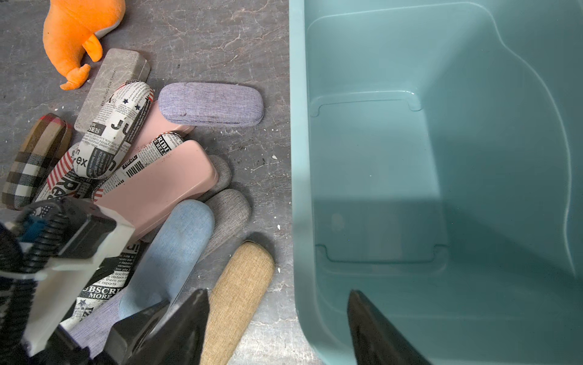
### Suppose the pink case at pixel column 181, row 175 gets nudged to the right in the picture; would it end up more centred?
yes

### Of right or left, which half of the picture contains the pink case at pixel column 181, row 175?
left

